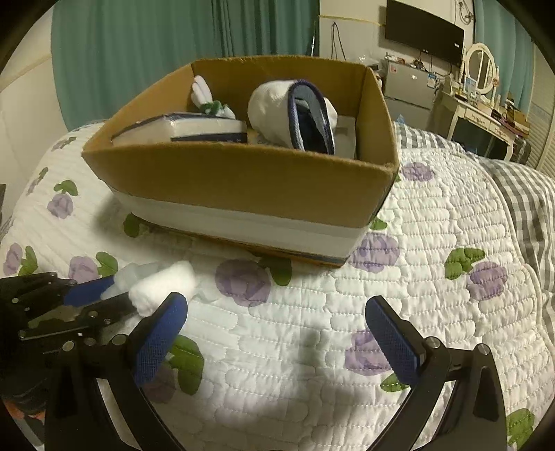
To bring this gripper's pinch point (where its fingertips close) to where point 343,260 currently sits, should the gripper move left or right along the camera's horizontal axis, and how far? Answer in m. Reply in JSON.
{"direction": "right", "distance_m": 0.049}

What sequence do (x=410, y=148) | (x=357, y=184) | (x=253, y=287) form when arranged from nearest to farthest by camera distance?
(x=357, y=184) < (x=253, y=287) < (x=410, y=148)

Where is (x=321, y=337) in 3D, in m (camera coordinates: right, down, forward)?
(0.031, 0.075, 0.139)

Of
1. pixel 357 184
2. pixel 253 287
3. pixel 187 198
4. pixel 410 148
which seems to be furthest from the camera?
pixel 410 148

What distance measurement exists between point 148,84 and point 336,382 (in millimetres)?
1552

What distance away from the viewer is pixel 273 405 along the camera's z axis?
0.349ft

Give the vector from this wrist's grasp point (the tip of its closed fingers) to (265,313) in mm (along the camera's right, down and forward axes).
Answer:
(-10, 24, 25)

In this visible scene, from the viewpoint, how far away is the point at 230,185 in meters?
0.104

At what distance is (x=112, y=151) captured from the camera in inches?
3.81

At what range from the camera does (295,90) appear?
0.337ft

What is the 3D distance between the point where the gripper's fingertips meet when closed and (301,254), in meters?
0.039

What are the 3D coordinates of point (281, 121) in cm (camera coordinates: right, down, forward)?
(0.3, -8.7, 15.1)

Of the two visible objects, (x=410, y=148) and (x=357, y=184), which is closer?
(x=357, y=184)

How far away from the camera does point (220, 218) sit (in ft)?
0.433

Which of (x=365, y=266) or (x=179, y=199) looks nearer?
(x=179, y=199)

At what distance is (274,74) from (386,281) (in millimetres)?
243

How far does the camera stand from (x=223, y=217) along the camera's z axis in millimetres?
130

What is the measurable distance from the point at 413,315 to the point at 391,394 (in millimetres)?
64

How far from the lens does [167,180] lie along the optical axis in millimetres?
110

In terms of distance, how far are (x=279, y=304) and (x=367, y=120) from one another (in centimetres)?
16.7

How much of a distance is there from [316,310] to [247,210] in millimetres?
92

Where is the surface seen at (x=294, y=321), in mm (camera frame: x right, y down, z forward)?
(12, 66, 149)

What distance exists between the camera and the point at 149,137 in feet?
0.382

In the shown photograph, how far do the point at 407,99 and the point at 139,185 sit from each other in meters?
1.721

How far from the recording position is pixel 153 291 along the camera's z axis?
129mm

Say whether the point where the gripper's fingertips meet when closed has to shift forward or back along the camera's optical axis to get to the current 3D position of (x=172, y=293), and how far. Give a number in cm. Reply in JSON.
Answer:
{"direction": "back", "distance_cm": 2.8}

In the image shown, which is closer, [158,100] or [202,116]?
[202,116]
